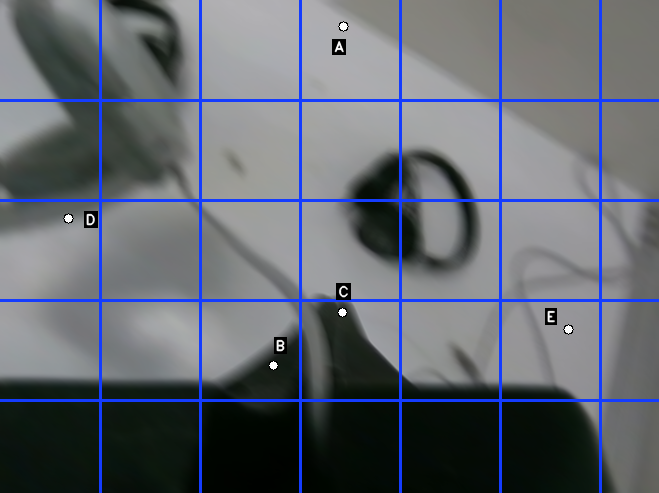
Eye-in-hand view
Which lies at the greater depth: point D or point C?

point D

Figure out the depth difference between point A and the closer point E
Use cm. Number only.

9.3

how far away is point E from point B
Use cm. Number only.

58.5

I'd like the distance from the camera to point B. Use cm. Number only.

8.8

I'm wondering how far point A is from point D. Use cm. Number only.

50.0

